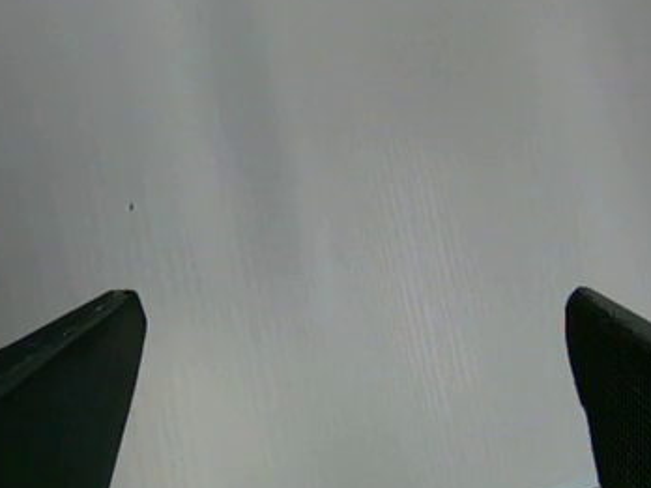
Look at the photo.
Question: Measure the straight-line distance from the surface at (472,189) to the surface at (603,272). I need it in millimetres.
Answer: 93mm.

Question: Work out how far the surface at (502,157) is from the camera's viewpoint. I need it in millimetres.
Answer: 382mm.

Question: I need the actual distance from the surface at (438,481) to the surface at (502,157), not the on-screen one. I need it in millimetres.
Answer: 171mm.

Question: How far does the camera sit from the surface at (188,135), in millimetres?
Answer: 335mm.

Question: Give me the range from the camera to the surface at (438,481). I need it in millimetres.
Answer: 378mm.

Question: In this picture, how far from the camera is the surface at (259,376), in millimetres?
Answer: 349mm.

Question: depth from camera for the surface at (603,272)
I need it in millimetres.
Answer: 403mm.

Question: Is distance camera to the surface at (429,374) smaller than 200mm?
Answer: Nope.

